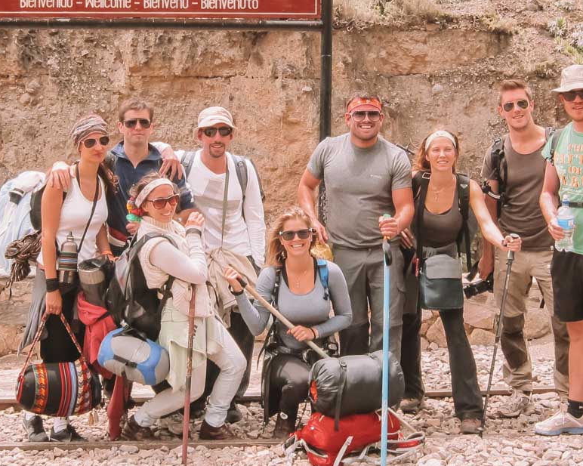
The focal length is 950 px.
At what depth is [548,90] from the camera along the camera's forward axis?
14638 mm

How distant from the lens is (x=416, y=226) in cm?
574

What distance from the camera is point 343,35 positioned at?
1431 centimetres

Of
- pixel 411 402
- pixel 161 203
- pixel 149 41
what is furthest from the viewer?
pixel 149 41

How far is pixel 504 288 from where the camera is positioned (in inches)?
229

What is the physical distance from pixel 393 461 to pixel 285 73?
9851 millimetres

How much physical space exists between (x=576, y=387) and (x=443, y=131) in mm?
1668

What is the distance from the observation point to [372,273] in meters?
5.76

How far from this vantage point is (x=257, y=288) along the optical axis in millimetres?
5488

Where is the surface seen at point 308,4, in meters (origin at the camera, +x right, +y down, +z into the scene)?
(0.14, -1.86, 7.60)

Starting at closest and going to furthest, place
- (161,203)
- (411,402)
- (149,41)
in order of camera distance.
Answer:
(161,203) < (411,402) < (149,41)

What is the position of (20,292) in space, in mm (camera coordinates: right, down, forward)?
(-2250, 490, 7883)

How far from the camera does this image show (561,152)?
17.2 ft

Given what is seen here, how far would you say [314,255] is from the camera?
5.48m

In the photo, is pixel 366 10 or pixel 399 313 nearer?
pixel 399 313

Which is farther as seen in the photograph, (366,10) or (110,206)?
(366,10)

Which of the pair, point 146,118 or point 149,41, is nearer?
point 146,118

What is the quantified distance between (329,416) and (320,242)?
0.99m

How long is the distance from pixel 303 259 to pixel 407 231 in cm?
67

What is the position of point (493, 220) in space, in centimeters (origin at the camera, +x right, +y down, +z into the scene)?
(124, -8, 582)

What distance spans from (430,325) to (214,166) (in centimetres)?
313

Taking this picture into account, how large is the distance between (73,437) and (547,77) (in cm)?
1120

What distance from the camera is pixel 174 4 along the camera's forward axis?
24.9ft
